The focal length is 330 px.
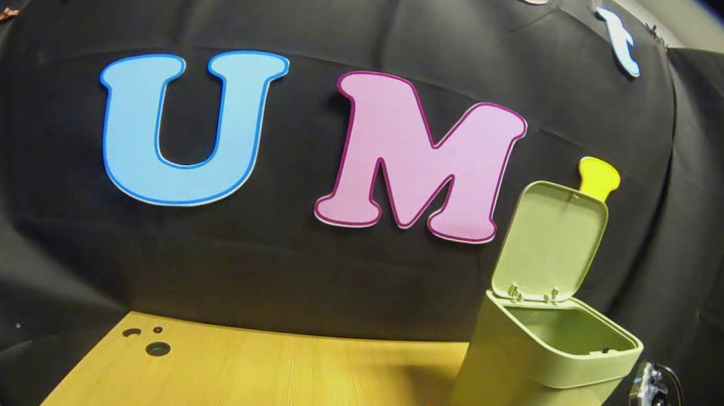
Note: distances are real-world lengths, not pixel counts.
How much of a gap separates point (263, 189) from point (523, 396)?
494mm

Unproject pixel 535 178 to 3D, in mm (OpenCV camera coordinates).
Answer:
(321, -67, 547)

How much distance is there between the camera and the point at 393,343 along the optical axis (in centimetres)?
66.4

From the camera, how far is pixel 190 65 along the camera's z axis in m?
0.412

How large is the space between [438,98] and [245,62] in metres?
0.301

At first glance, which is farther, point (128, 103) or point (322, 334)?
point (322, 334)

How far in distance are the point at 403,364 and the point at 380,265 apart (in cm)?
25.0

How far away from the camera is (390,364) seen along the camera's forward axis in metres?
0.581

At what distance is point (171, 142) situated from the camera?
43.2 centimetres

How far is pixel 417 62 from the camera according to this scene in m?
0.484

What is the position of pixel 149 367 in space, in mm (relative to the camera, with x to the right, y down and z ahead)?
(-386, 315, 421)

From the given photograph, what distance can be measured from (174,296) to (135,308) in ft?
0.394

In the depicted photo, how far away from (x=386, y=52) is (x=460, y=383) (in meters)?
0.608

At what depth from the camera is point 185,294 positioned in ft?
1.794

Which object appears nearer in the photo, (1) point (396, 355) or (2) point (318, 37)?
(2) point (318, 37)

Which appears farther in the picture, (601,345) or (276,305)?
(276,305)

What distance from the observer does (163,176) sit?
44.5cm

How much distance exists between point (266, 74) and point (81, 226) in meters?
0.453

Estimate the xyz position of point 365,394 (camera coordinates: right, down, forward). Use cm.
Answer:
(1.2, 37.6, 47.6)

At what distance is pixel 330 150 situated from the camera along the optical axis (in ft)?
1.629

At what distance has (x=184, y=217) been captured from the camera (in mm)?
496
